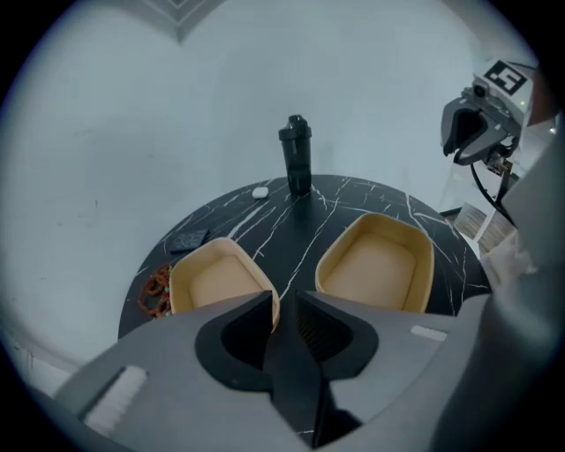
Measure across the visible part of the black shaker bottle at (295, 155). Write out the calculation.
Real span ≈ 7.2 cm
Endpoints: (283, 155), (310, 155)
Span in pixels = 310 - 283 = 27 px
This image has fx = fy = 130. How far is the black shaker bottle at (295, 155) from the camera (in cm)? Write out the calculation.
Depth = focal length * real span / span in pixels = 130 * 7.2 / 27 = 34.7 cm
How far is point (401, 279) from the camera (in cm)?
14.4
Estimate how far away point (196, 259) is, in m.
0.200
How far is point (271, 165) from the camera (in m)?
0.659
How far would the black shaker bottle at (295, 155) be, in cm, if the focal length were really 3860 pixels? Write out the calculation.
Depth = focal length * real span / span in pixels = 3860 * 7.2 / 27 = 1029.3 cm
